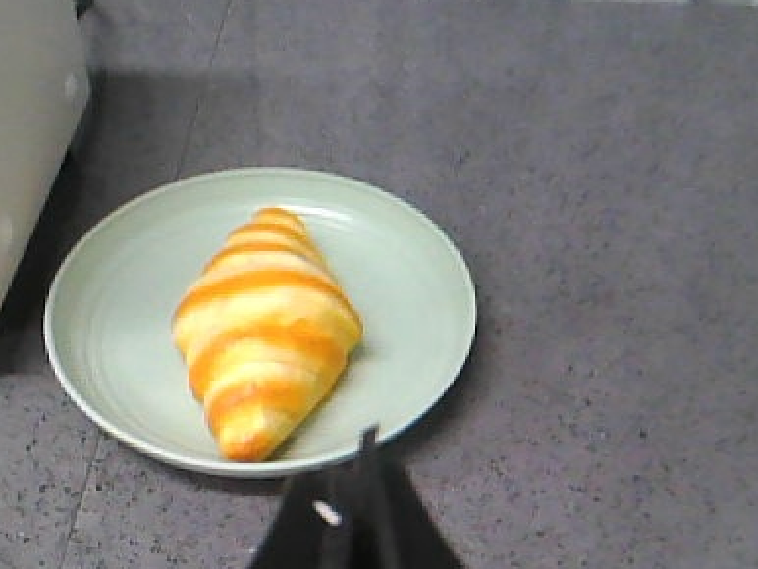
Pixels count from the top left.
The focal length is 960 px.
is the plate at pixel (122, 281) on the right or left of the robot hand in this shot?
=> left
Which way across the photo must the bread be dragged so that it reaches the plate at pixel (122, 281)? Answer right or left.
=> left
Does 40 cm of forward motion overshoot the bread, in terms of where the gripper's fingertips end up? (yes/no)
=> yes
